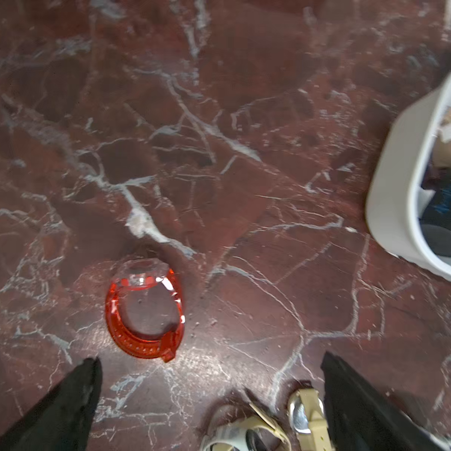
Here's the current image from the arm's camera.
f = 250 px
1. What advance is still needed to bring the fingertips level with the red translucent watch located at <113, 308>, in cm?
9 cm
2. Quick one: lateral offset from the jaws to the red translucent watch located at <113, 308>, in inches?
3 in left
